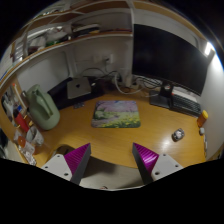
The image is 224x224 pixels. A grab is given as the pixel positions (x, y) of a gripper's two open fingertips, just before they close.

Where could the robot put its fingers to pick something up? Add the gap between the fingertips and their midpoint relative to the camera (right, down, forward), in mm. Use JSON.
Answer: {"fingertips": [[175, 129], [181, 140]], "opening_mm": 78, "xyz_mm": [381, 133, 379]}

